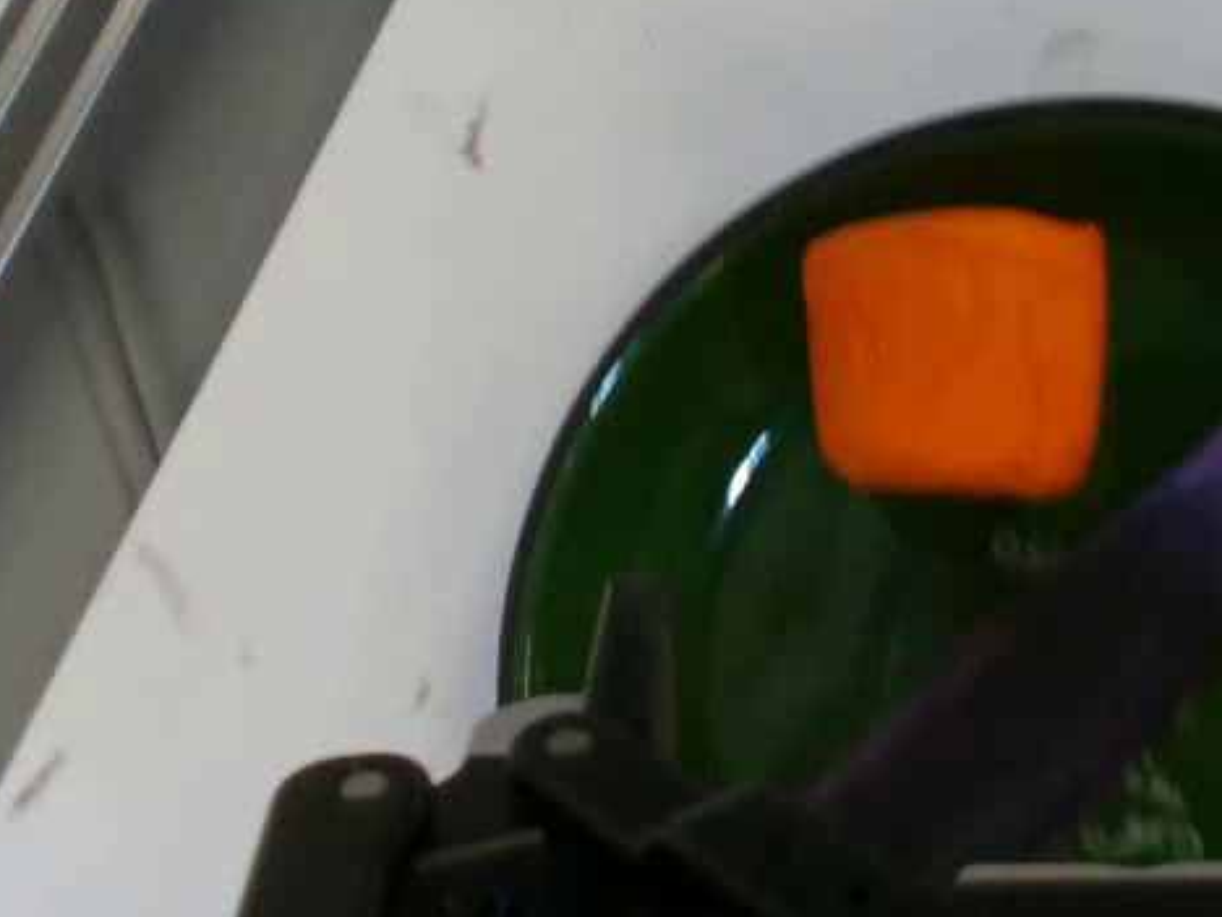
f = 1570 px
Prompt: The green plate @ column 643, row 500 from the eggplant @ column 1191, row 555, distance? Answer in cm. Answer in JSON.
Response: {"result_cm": 11.7}

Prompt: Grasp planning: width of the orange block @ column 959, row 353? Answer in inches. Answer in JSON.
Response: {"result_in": 2.2}

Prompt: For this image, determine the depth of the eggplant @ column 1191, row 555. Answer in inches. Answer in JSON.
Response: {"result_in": 11.3}

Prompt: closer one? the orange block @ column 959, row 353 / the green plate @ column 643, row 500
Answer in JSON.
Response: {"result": "orange block"}

